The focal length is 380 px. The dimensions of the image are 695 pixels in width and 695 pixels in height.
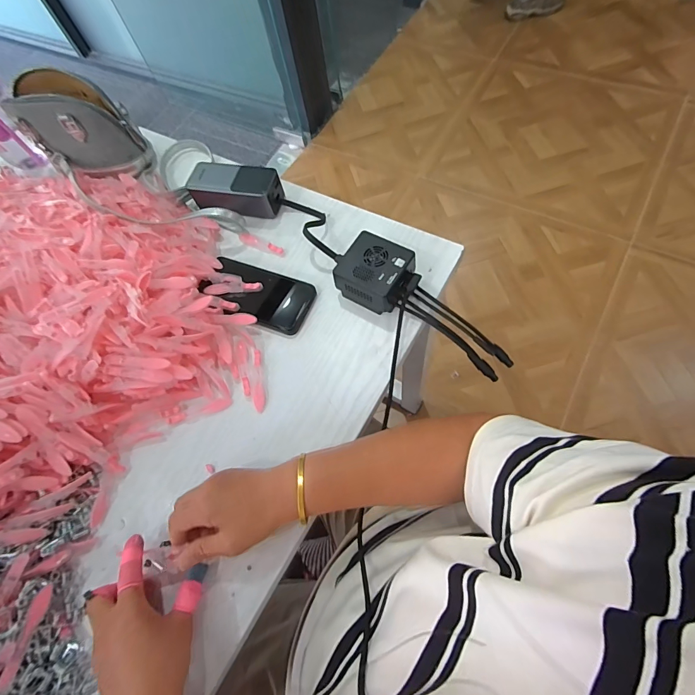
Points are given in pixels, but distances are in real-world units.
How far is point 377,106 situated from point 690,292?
1.502 metres

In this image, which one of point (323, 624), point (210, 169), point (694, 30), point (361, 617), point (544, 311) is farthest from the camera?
point (694, 30)

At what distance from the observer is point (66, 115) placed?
0.555 m

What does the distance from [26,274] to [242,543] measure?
0.466m

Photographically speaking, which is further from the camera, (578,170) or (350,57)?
(350,57)

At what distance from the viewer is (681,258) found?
4.260 feet

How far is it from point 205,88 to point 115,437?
234.9 cm

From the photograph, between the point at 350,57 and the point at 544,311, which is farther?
the point at 350,57

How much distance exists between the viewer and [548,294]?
129.1cm

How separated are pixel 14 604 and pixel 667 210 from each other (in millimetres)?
1927

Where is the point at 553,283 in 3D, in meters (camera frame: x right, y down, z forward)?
(0.705, -0.219, 1.306)

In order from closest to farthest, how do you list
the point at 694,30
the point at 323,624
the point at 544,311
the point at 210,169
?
1. the point at 323,624
2. the point at 210,169
3. the point at 544,311
4. the point at 694,30

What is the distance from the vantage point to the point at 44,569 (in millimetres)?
376

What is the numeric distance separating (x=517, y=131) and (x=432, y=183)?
1.585 ft

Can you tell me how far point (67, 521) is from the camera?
404 mm

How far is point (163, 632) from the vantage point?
32.1 cm

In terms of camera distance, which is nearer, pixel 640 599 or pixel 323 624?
pixel 640 599

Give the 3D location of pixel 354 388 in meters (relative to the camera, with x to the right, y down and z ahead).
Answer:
(0.008, 0.048, 0.444)

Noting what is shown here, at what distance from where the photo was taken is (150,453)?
0.438m

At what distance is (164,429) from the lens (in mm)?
448

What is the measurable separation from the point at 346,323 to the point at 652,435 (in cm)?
107.0

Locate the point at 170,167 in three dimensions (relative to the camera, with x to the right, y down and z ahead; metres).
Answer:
(-0.296, -0.301, 0.637)

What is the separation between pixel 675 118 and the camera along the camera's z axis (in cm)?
156.5
